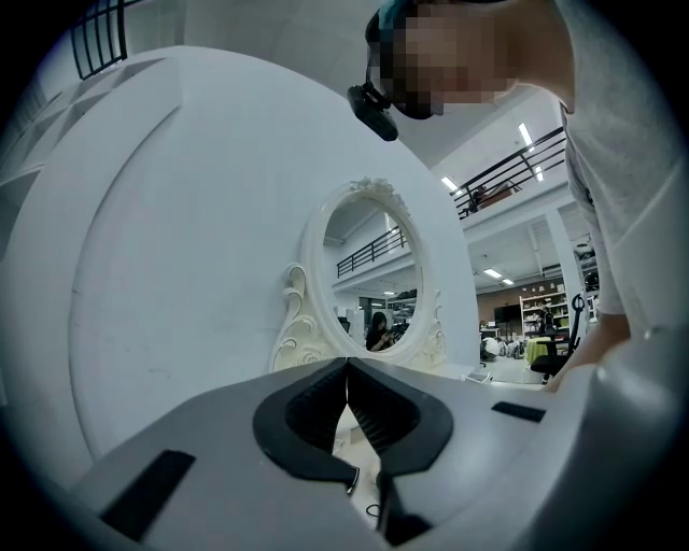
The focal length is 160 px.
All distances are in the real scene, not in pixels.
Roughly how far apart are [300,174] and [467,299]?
1095mm

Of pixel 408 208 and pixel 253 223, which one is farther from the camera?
pixel 408 208

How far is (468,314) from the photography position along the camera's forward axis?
0.83 meters

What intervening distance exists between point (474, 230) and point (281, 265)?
3.49 metres

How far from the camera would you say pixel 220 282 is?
13.33 inches

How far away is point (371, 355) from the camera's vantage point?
1.430 ft

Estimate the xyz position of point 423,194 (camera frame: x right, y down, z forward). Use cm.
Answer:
(48.7, -51.9, 87.2)

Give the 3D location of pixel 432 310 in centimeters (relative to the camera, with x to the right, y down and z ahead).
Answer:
(35.8, 12.9, 60.7)

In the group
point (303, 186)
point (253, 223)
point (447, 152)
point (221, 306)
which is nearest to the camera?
point (221, 306)

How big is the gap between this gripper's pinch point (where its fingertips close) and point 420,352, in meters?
0.56

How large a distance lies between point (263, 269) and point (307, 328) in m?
0.19

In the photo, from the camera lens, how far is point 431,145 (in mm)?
3089

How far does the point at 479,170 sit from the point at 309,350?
17.803 ft

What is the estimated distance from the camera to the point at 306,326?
0.37 m

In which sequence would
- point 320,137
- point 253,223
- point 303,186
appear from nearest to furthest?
point 253,223
point 303,186
point 320,137

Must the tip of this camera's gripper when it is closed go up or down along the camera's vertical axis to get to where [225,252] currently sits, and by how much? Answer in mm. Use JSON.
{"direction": "up", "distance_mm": 121}

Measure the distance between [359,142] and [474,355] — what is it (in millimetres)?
1398

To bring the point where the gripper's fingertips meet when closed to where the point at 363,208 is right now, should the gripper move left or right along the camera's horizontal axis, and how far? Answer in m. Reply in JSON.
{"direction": "right", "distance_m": 0.068}

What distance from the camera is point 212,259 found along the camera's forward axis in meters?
0.34

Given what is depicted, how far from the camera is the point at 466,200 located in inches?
108.65

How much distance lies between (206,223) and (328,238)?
1.178 ft

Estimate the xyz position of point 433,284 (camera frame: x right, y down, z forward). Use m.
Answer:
(0.383, 0.025, 0.646)

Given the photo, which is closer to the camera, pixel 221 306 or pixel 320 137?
pixel 221 306

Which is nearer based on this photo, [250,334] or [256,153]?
[250,334]

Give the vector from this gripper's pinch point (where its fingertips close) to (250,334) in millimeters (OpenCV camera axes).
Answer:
(-232, 79, 237)

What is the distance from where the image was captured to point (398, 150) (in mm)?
913

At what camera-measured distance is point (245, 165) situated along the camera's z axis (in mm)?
417
